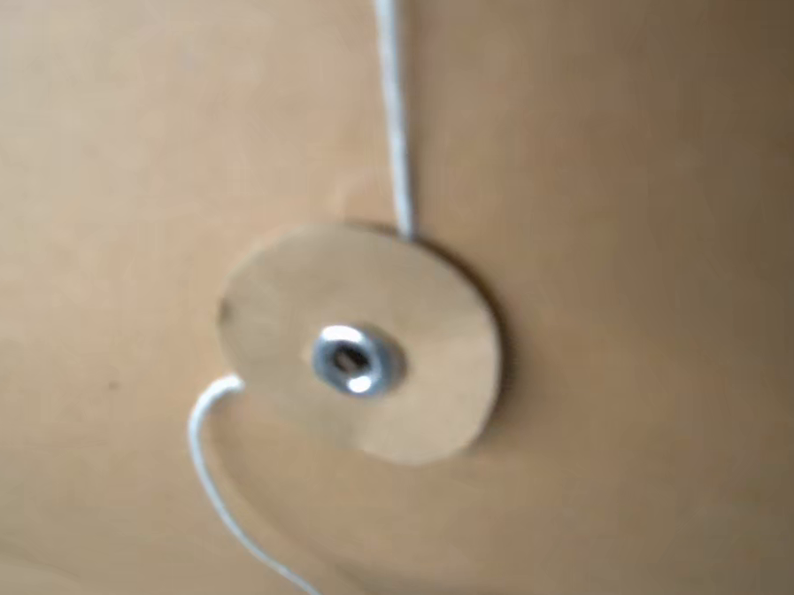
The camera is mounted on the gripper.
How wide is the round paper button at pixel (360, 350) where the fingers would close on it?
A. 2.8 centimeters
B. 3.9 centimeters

A

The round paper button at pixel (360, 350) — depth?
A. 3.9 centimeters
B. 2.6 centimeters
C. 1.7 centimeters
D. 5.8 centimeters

D

